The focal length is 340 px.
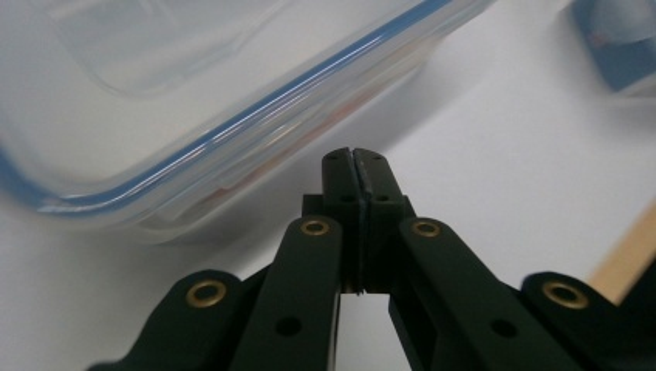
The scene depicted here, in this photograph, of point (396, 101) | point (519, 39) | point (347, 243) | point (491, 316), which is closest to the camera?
point (491, 316)

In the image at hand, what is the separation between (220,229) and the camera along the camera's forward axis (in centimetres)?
13.0

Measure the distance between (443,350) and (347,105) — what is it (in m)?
0.12

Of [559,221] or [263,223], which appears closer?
[263,223]

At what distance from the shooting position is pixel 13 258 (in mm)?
111

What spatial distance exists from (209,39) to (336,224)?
0.12m

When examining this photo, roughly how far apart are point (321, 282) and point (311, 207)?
33mm

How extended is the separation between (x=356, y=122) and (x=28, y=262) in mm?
136

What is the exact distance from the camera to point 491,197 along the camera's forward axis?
167 millimetres

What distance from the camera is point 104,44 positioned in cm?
14.2

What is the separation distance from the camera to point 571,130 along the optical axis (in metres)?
0.20

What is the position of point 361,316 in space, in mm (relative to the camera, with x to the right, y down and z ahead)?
(13, 52, 132)

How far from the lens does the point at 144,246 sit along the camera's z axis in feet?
0.40

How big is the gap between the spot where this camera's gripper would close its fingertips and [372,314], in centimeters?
6.3

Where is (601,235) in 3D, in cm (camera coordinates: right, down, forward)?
(14.6, 2.7, 17.9)

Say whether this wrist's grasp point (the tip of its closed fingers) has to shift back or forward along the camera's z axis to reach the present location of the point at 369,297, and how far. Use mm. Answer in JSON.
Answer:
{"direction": "forward", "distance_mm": 28}

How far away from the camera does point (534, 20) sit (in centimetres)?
22.1

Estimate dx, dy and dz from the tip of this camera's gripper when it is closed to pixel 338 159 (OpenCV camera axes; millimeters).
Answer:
(-1, -4, 2)

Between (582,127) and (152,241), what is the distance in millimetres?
238

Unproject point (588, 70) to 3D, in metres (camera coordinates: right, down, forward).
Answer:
(0.172, -0.076, 0.220)

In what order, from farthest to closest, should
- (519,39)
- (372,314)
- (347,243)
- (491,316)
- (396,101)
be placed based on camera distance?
(519,39), (396,101), (372,314), (347,243), (491,316)

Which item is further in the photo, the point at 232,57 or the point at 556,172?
the point at 556,172

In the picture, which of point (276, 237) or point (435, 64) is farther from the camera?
point (435, 64)

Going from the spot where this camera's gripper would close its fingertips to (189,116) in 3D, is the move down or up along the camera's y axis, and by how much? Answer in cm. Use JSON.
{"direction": "up", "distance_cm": 2.5}

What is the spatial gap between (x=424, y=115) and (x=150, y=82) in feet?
0.42

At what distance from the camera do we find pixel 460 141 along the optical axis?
0.567 feet

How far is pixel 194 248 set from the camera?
0.413 feet
